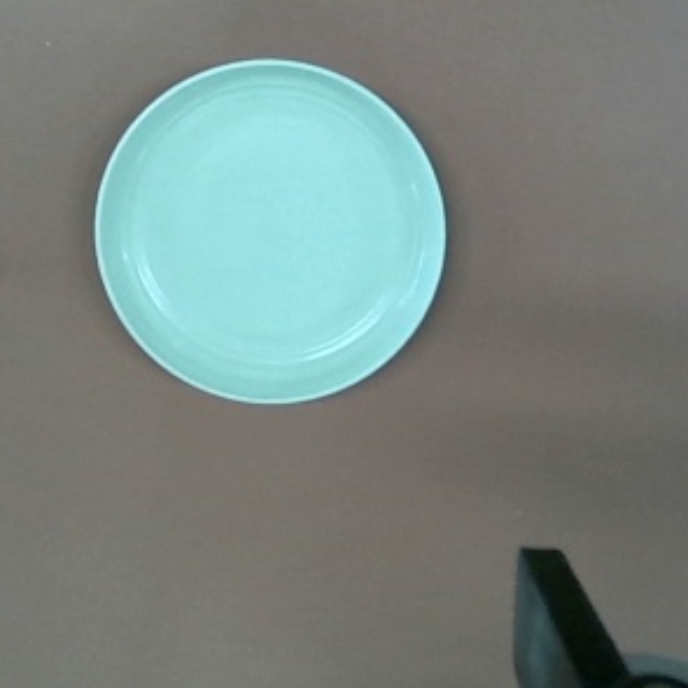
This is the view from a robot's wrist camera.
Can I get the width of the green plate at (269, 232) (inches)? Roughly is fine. 8 inches
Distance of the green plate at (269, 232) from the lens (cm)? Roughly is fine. 53 centimetres
